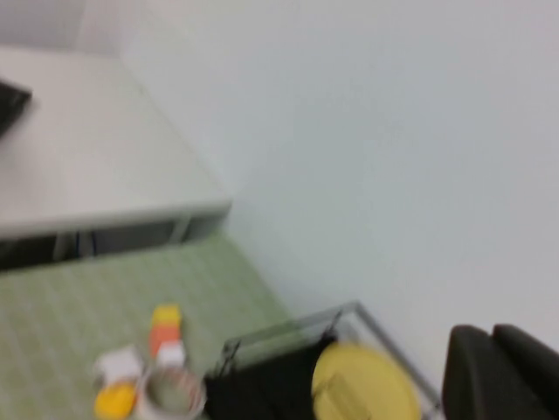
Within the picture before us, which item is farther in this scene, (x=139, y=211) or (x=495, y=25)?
(x=139, y=211)

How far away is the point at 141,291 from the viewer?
2.711 feet

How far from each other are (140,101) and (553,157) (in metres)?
0.91

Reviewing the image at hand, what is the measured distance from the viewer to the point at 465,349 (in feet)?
0.33

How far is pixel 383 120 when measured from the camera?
31.38 inches

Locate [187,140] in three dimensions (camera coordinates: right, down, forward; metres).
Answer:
(-0.192, -0.173, 1.192)

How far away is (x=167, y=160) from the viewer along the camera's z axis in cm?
112.0

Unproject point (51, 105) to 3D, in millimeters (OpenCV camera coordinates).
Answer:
(-454, -229, 1089)

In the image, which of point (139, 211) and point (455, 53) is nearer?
point (455, 53)

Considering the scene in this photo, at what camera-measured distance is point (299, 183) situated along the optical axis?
3.114 ft

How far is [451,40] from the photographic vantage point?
0.70m

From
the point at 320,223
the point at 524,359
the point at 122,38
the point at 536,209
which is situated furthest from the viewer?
the point at 122,38

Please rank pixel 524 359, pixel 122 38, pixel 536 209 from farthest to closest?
pixel 122 38
pixel 536 209
pixel 524 359

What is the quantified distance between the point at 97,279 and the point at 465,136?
0.57 metres

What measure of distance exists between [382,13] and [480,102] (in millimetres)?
207

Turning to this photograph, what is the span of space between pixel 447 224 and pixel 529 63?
0.23m

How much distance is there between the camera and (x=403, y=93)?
0.77 metres

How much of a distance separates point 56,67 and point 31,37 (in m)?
0.31

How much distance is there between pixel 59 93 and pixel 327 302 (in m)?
0.72

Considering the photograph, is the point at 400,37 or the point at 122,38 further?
the point at 122,38

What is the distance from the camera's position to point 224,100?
3.526ft

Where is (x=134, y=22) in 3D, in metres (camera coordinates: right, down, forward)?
(-0.332, -0.471, 1.284)

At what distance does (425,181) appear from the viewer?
2.490 feet
